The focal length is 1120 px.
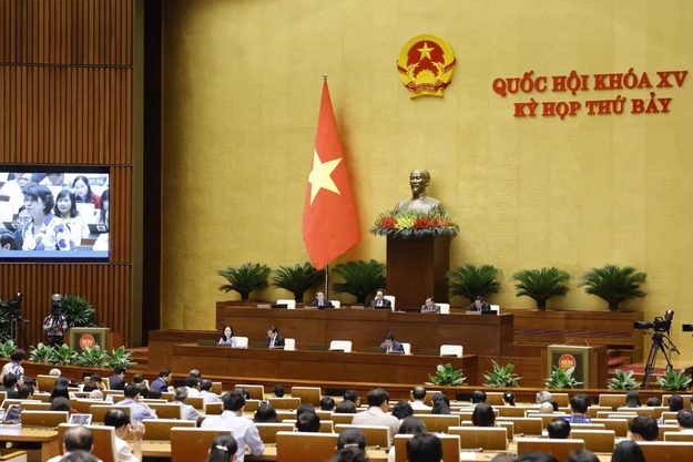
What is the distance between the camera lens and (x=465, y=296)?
60.4 feet

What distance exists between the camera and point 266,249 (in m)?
20.6

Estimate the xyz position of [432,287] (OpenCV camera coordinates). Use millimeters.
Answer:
(1396, 912, 18105)

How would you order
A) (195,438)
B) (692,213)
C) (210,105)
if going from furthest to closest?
(210,105) > (692,213) > (195,438)

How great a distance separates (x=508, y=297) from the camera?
61.3ft

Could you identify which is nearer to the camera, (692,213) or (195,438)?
(195,438)

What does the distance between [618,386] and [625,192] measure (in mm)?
5211

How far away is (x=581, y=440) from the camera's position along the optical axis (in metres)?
6.94

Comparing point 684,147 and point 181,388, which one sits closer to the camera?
point 181,388

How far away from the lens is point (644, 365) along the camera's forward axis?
17027 mm

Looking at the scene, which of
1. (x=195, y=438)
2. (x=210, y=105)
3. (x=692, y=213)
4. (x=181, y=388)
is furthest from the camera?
(x=210, y=105)

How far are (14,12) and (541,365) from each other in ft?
36.7

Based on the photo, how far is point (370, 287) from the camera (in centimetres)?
1886

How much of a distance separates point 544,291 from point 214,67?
7546 mm

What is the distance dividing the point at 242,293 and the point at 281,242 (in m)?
1.27

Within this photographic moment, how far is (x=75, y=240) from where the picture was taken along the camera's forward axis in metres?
19.6

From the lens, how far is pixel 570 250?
18.4 metres

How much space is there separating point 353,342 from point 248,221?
487 centimetres

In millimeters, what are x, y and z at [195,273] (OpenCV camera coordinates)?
(-2807, 785, 21082)

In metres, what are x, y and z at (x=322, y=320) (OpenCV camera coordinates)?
(-0.36, 1.34, 16.81)

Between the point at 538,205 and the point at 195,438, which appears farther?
the point at 538,205

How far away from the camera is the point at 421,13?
767 inches

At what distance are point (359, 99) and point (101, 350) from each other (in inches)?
253
